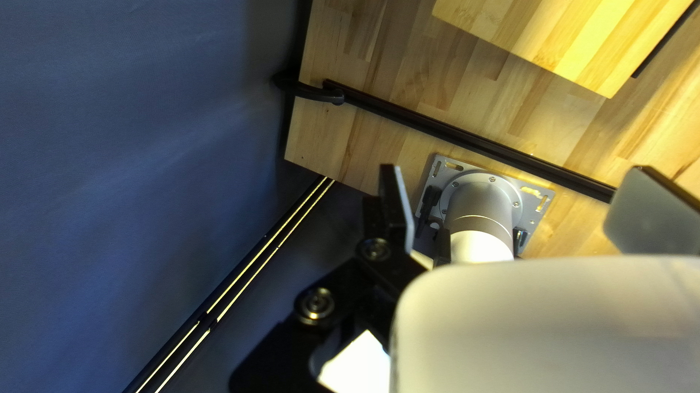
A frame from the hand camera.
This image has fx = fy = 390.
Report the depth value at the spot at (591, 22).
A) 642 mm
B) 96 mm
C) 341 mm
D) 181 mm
C
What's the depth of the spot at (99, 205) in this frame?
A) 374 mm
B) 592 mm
A
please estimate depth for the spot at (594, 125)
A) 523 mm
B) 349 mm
A
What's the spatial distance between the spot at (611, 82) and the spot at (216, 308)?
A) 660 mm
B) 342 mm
A
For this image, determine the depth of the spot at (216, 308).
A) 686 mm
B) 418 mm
A
